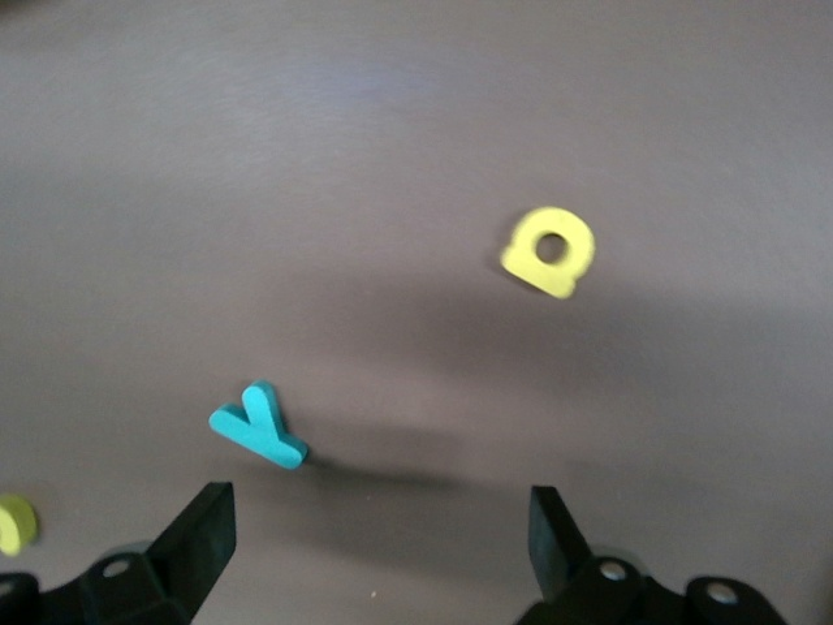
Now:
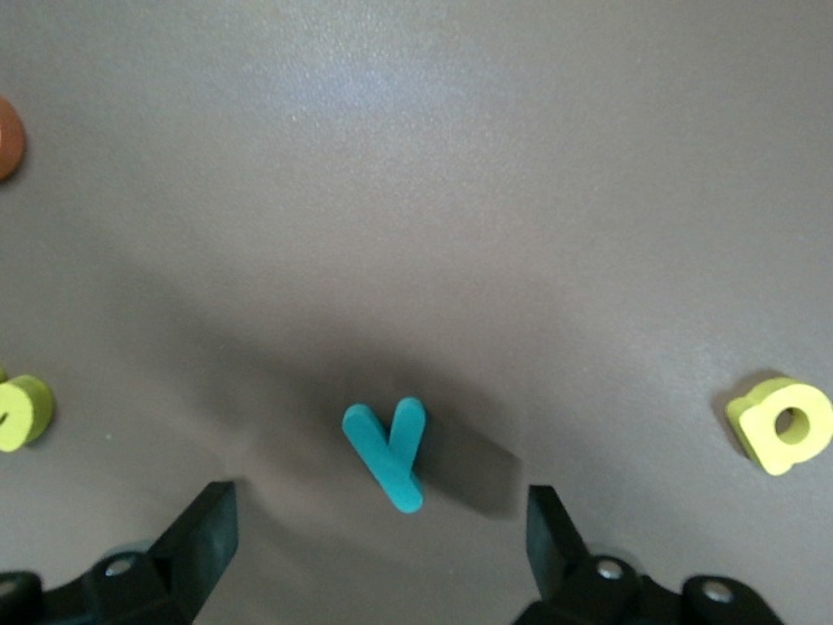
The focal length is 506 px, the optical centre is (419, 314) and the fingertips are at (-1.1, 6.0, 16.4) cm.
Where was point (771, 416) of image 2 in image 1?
[528, 250]
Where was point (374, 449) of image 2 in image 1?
[239, 431]
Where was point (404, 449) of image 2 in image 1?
[261, 420]
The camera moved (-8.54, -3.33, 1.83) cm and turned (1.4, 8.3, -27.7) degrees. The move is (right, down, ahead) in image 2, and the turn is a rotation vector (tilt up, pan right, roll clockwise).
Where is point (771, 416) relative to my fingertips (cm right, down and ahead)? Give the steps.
In image 1: (528, 250)
Lens distortion: small
Without the rotation = (528, 250) rotated by (-1.4, -8.3, 27.7) degrees = (470, 303)
Disparity in x = 470 - 771 = -301 px
Pixels from centre = 470 - 419 = 51 px
Depth = (focal length * move right - pixels from centre * move ahead) / disparity = (506 * (-8.54) - 51 * 1.83) / (-301) = (-4321.24 - 93.33) / (-301) = -4414.57 / (-301) = 14.7 cm
Right of the camera ~ 10.4 cm
Down from the camera ~ 3.0 cm
Offset = (right, down, depth) - fingertips = (10.4, 3.0, 14.7) - (-1.1, 6.0, 16.4) = (11.5, -3.0, -1.7) cm
Is that point where the fingertips would close? no
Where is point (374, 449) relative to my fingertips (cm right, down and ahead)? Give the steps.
In image 1: (239, 431)
Lens distortion: small
Without the rotation = (239, 431) rotated by (-1.4, -8.3, 27.7) degrees = (112, 330)
Disparity in x = 112 - 374 = -262 px
Pixels from centre = 112 - 419 = -307 px
Depth = (focal length * move right - pixels from centre * move ahead) / disparity = (506 * (-8.54) - (-307) * 1.83) / (-262) = (-4321.24 - (-561.81)) / (-262) = -3759.43 / (-262) = 14.3 cm
Right of the camera = (x - centre x) * depth / focal length = (374 - 419) * 14.3 / 506 = -1.3 cm
Down from the camera = (y - centre y) * depth / focal length = (449 - 314) * 14.3 / 506 = 3.8 cm
Offset = (right, down, depth) - fingertips = (-1.3, 3.8, 14.3) - (-1.1, 6.0, 16.4) = (-0.2, -2.2, -2.1) cm
Is that point where the fingertips would close? no
